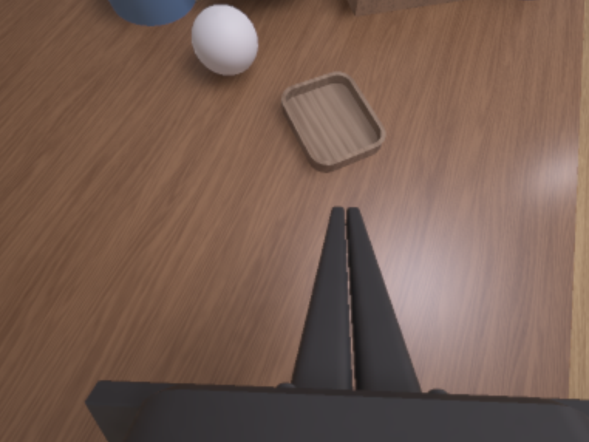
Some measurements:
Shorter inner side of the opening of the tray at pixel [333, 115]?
About 7.6 centimetres
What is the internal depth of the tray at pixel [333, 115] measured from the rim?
About 1.3 centimetres
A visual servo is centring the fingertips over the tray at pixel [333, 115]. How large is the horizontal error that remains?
About 14.6 centimetres
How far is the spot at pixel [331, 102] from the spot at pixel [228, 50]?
About 11.8 centimetres
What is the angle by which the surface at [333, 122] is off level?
About 0°
